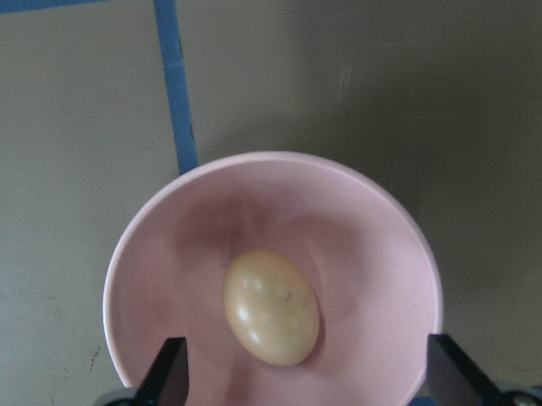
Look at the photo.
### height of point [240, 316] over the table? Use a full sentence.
Point [240, 316] is 2.6 centimetres above the table.

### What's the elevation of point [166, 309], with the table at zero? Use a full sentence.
Relative to the table, the height of point [166, 309] is 2.6 centimetres.

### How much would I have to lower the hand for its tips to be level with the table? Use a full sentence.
The fingertips are 5.2 centimetres off the table.

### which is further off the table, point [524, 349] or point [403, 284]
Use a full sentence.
Of point [524, 349] and point [403, 284], point [403, 284] is higher.

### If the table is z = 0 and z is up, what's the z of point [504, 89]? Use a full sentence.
Relative to the table, the height of point [504, 89] is 0.0 centimetres.

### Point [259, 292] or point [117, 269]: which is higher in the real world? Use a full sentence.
Of point [259, 292] and point [117, 269], point [117, 269] is higher.

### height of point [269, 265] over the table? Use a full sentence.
Relative to the table, the height of point [269, 265] is 1.8 centimetres.

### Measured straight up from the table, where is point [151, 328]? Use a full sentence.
Point [151, 328] is 3.7 centimetres above the table.

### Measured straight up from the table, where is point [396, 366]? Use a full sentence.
Point [396, 366] is 4.4 centimetres above the table.

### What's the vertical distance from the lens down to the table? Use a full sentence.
The camera is 19.8 centimetres above the table.

